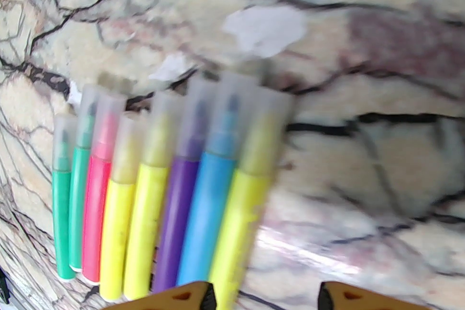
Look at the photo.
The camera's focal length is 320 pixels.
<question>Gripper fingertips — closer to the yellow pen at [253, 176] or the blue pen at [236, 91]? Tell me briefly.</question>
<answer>Nearer: the yellow pen</answer>
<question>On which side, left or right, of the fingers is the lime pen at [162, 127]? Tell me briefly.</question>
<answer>Left, as far as I can tell.</answer>
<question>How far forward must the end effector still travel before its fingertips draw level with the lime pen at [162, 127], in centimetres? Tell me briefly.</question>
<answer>6.7 cm along the approach axis.</answer>
